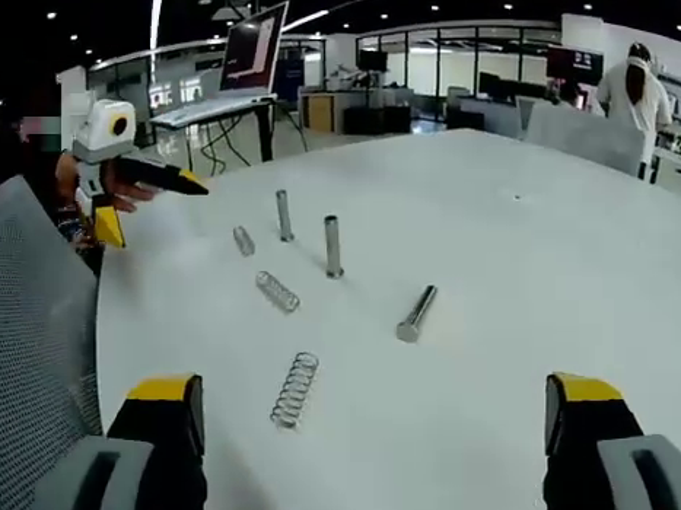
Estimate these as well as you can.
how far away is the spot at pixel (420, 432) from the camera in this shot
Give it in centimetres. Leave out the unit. 16
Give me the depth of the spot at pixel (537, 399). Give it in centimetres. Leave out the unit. 16
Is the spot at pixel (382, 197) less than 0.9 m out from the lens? Yes
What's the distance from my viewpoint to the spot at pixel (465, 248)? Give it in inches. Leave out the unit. 14
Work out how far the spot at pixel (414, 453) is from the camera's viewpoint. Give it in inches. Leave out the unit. 6
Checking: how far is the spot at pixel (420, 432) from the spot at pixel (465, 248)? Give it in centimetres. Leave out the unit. 25
